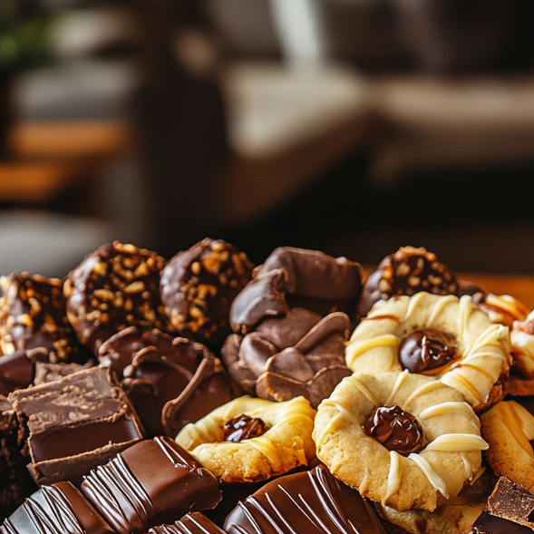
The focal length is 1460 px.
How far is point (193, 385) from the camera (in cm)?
51.3
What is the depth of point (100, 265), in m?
0.551
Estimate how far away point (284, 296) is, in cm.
52.8
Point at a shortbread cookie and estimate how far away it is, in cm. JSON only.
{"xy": [399, 438], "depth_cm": 45.4}
